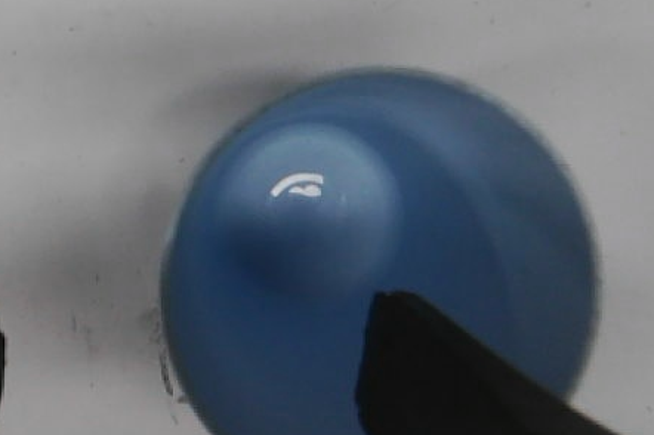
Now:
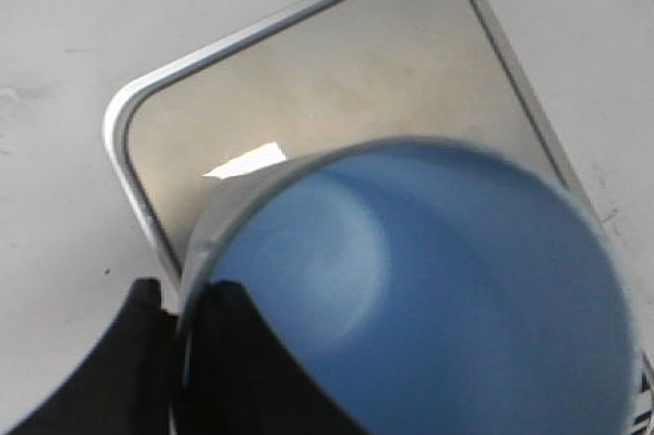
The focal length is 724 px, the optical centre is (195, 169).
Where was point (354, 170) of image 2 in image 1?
moved
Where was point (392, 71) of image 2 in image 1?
out of view
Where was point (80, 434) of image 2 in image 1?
on the gripper
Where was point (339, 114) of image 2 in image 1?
out of view
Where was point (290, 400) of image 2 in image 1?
on the gripper
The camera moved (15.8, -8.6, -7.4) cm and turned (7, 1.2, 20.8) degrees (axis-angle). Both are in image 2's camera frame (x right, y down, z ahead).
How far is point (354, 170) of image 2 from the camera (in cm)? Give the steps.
Same point in image 1: it moved, so can't triangulate
Depth by eye ≈ 18.9 cm
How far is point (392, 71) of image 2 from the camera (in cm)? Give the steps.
Same point in image 1: out of view, so can't triangulate
Depth by eye ≈ 25.2 cm
